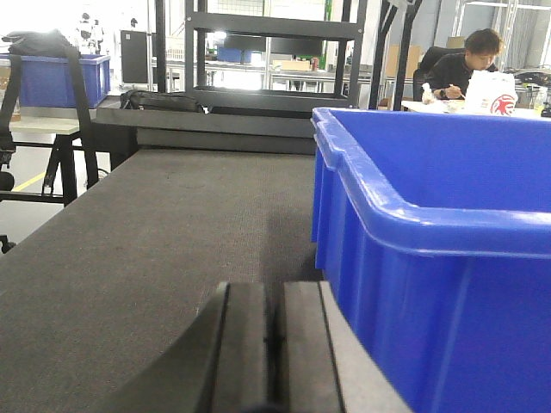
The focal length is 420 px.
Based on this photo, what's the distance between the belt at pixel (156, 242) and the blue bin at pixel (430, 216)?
40.5 centimeters
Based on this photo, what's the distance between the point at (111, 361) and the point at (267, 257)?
21.7 centimeters
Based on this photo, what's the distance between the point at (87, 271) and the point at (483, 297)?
38.6 centimeters
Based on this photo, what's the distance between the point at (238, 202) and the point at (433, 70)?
246.3 centimeters
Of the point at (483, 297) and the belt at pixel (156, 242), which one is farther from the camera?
the belt at pixel (156, 242)
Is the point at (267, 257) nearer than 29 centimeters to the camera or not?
nope
